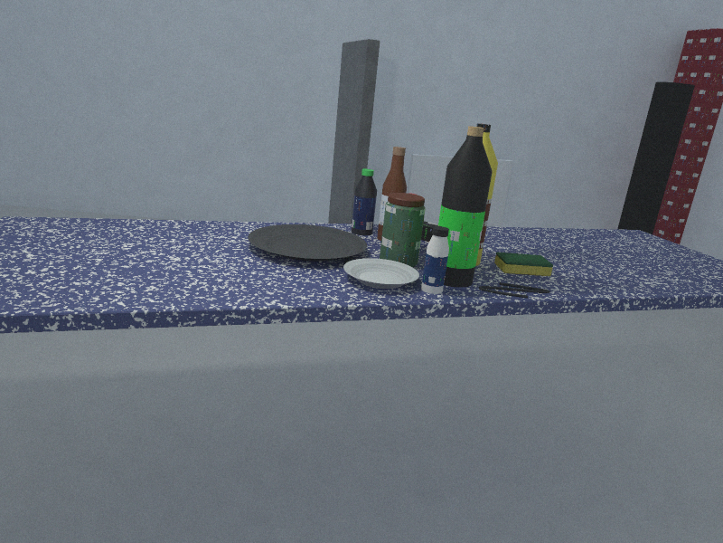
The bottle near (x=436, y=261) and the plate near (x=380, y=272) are 14.0 cm apart.
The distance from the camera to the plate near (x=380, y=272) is 111.5 cm.
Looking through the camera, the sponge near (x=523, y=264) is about 120.2 cm away.
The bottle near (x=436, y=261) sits 101.9 cm from the camera.
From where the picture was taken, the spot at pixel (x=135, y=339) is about 206.0 cm away.
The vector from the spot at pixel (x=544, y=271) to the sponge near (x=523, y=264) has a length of 5.2 cm.
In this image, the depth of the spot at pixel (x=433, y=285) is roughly 103.5 cm.
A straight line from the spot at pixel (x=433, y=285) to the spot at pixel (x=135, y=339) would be 145.4 cm long.
